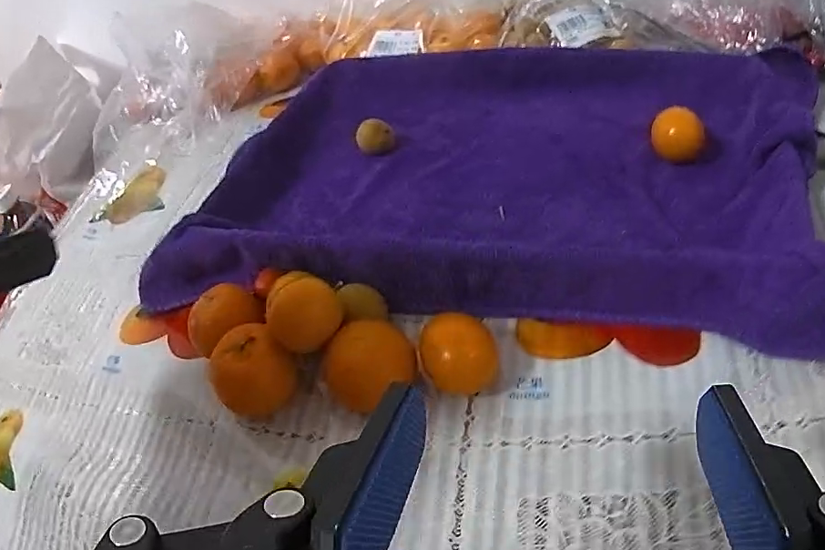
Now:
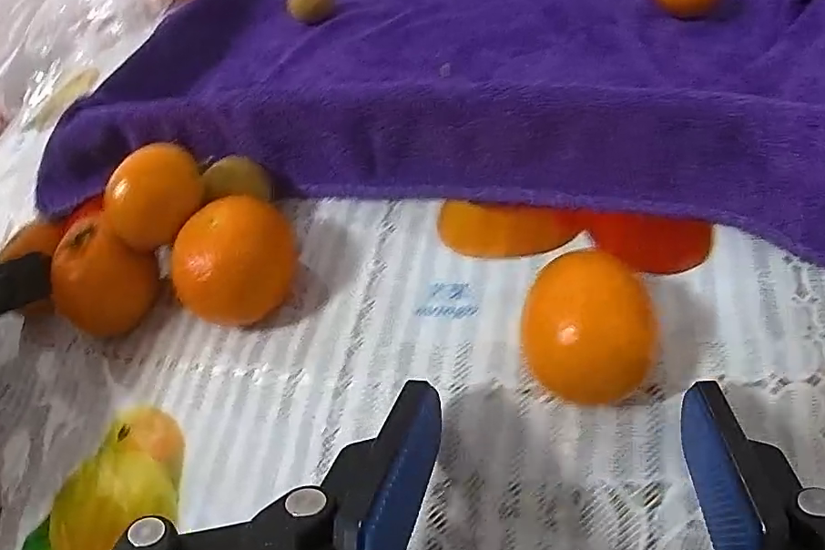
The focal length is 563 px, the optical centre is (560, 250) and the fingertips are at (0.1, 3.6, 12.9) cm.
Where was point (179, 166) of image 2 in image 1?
[326, 295]
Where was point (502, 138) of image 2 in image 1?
[558, 281]
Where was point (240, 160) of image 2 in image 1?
[364, 287]
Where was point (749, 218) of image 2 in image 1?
[723, 327]
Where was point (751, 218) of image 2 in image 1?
[725, 327]
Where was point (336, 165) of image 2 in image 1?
[437, 293]
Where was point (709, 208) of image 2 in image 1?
[697, 322]
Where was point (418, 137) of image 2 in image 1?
[500, 278]
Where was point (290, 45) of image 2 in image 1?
[360, 176]
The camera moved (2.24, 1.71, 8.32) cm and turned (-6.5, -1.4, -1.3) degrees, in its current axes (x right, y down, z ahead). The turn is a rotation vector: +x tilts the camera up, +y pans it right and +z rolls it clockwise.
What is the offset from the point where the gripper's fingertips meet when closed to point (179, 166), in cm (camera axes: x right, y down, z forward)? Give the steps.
Match in image 1: (326, 295)
Lens distortion: too large to triangulate
Estimated depth ≈ 14.0 cm
Right of the camera ≈ -11.5 cm
Down from the camera ≈ -2.6 cm
From the fingertips = (right, down, depth) − fingertips = (-11.5, -2.6, 14.0) − (0.1, 3.6, 12.9) = (-11.6, -6.2, 1.1) cm
Between the fingers? no
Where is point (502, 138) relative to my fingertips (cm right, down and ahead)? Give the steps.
Match in image 1: (558, 281)
Lens distortion: small
Corrected for the turn = (558, 281) rotated by (6.5, 1.4, 1.3) degrees = (572, 217)
Parallax in y = 217 − 138 = 79 px
Pixels from centre = 217 − 250 = -33 px
Depth = (focal length × move down − pixels from centre × move ahead) / parallax = (563 × 1.71 − (-33) × 8.32) / 79 = (962.73 − (-274.56)) / 79 = 1237.29 / 79 = 15.7 cm
Right of the camera = (x − centre x) × depth / focal length = (502 − 560) × 15.7 / 563 = -1.6 cm
Down from the camera = (y − centre y) × depth / focal length = (138 − 250) × 15.7 / 563 = -3.1 cm
From the fingertips = (right, down, depth) − fingertips = (-1.6, -3.1, 15.7) − (0.1, 3.6, 12.9) = (-1.7, -6.7, 2.8) cm
Between the fingers? no
